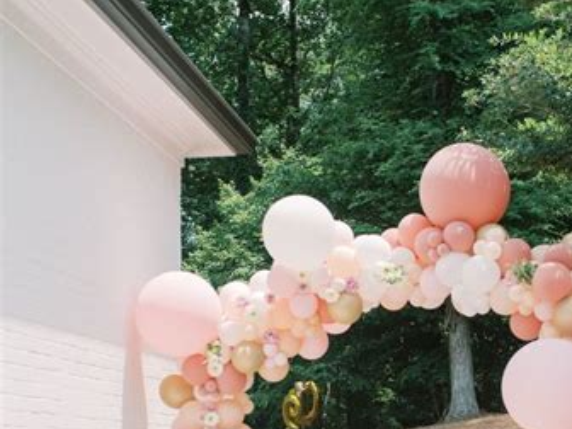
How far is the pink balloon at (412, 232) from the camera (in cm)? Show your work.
Edges: (422, 214), (401, 245)
Real size ≈ 23.4 cm
Size in the image = √((422 - 401)² + (245 - 214)²) = 37 px
Focal length ≈ 1160 px
Depth = focal length · real size / size in the image = 1160 · 23.4 / 37 = 733.6 cm
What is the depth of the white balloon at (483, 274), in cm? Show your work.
Edges: (461, 274), (500, 274)
Real size ≈ 23.5 cm
Size in the image = 500 - 461 = 39 px
Depth = focal length · real size / size in the image = 1160 · 23.5 / 39 = 699.0 cm
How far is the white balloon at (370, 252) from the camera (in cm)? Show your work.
Edges: (354, 252), (391, 252)
Real size ≈ 23.0 cm
Size in the image = 391 - 354 = 37 px
Depth = focal length · real size / size in the image = 1160 · 23.0 / 37 = 721.1 cm
